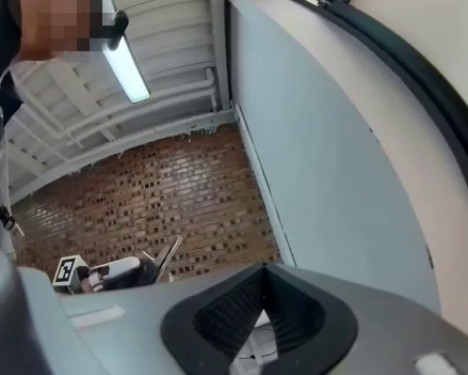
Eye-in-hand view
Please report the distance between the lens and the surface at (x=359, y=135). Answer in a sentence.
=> The depth of the surface at (x=359, y=135) is 25.1 centimetres.
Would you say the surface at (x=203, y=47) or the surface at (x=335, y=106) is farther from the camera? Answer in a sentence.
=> Of the surface at (x=203, y=47) and the surface at (x=335, y=106), the one with the larger depth is the surface at (x=203, y=47).
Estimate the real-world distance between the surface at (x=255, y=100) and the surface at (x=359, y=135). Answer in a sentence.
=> Between the surface at (x=255, y=100) and the surface at (x=359, y=135), the distance is 81.8 centimetres.
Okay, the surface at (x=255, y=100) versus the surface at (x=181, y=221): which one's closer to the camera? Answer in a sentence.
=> Comparing the surface at (x=255, y=100) and the surface at (x=181, y=221), the smaller distance from the camera belongs to the surface at (x=255, y=100).
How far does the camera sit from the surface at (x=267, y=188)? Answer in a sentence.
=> The surface at (x=267, y=188) sits 118.1 centimetres from the camera.
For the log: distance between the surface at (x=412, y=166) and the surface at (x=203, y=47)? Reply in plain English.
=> Straight-line distance, the surface at (x=412, y=166) to the surface at (x=203, y=47): 196.6 centimetres.
